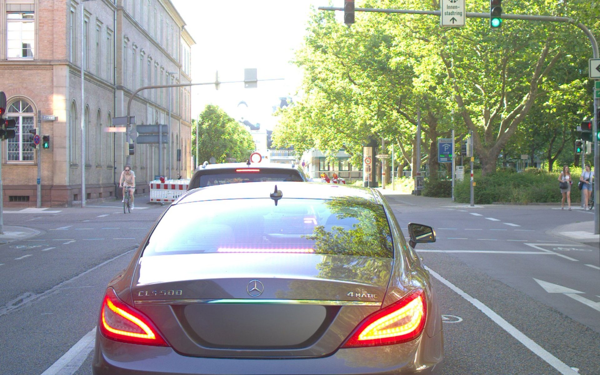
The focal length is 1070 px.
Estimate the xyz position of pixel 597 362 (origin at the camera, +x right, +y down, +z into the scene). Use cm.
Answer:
(248, 147, 886)

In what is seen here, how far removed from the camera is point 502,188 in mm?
50853

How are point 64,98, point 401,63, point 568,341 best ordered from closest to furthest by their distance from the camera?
point 568,341 < point 64,98 < point 401,63

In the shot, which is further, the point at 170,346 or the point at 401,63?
the point at 401,63

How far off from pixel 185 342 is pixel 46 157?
40688 mm

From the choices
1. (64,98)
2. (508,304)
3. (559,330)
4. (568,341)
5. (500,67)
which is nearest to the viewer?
(568,341)

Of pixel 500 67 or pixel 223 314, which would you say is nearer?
pixel 223 314

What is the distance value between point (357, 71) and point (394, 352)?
2638 inches

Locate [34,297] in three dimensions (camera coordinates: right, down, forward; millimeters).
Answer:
(-3291, 1413, 13389)

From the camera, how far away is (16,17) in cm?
4445

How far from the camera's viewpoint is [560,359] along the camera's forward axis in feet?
29.1

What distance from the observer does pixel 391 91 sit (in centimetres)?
6651

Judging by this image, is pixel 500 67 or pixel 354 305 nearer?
pixel 354 305

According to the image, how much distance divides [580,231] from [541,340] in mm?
18668

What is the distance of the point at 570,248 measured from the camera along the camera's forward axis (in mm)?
22469

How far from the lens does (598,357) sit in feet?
29.8

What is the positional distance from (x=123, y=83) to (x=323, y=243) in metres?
51.6

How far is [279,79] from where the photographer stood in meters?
47.8

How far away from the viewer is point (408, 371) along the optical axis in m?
5.02

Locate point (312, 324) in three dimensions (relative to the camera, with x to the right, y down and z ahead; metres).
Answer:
(0.07, 0.66, 5.05)

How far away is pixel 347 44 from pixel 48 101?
99.7 feet

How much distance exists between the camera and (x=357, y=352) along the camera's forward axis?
4.74 meters

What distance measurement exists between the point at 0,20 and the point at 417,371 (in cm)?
4199
